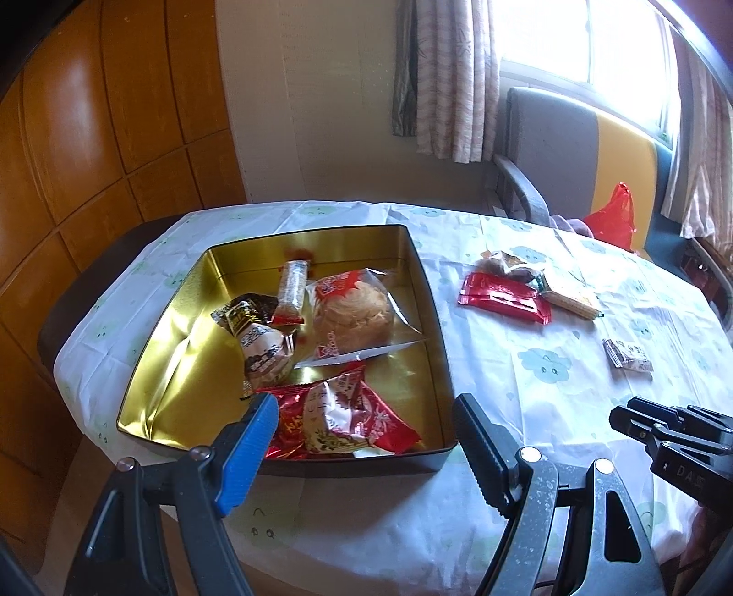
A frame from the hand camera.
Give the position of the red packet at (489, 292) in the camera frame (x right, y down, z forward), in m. 0.147, -0.031, 0.306
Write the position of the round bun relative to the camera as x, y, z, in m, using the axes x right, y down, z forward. -0.003, 0.000, 0.242
